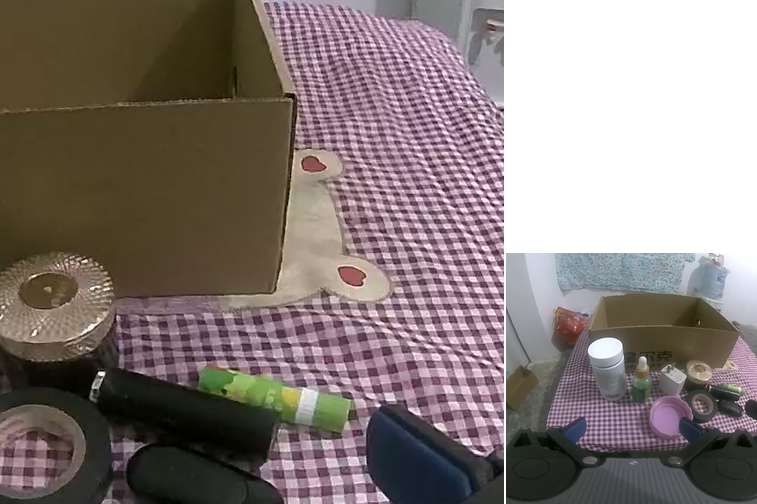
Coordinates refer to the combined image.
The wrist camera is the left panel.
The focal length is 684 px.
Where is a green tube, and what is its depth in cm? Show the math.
Location: (272, 398)
Opposite edges: (198, 380), (350, 418)
Size in the image = √((350 − 198)² + (418 − 380)²) = 157 px
True size ≈ 7.0 cm
Distance from the camera = focal length × true size ÷ size in the image = 684 × 7.0 ÷ 157 = 30.5 cm
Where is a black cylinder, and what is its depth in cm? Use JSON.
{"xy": [186, 418], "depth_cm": 28.4}
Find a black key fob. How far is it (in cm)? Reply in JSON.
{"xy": [203, 492], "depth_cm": 26.2}
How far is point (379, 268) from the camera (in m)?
0.37
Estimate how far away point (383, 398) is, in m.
0.31
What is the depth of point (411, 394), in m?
0.30
